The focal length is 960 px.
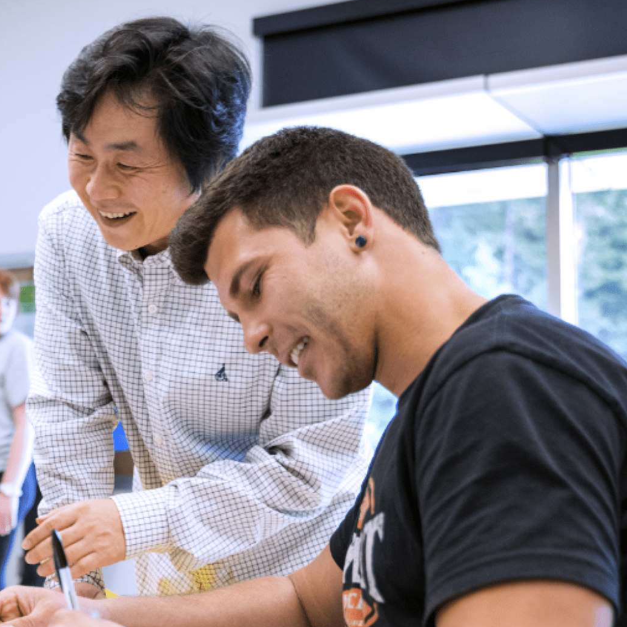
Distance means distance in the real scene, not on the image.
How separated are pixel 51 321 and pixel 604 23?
2372 millimetres

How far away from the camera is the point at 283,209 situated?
959 mm

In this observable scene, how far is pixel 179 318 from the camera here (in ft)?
4.68

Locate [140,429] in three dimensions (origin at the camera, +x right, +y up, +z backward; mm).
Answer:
(-273, -183, -1501)

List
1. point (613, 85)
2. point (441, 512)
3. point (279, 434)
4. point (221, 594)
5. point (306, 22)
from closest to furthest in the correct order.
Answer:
point (441, 512) < point (221, 594) < point (279, 434) < point (613, 85) < point (306, 22)

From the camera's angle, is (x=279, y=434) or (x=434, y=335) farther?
(x=279, y=434)

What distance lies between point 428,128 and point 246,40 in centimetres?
83

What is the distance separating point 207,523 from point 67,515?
23 centimetres

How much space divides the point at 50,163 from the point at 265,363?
3144 mm

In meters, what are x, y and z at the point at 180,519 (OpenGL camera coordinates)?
(-0.17, -0.27, -1.25)

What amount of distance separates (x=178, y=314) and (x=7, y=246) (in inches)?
122

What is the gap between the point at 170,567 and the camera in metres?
1.46

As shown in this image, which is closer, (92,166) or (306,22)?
(92,166)

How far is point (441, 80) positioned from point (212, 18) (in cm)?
107

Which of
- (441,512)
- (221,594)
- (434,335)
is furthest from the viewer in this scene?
(221,594)

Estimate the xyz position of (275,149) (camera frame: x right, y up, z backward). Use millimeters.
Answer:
(-40, 173, -1014)

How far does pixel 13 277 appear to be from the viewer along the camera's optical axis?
13.2ft

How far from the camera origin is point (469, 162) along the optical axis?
3722mm

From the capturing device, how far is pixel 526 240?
3.67m

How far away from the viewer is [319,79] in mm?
3686

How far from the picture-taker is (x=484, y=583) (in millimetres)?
604

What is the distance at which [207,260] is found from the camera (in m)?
1.07

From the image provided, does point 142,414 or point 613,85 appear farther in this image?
point 613,85
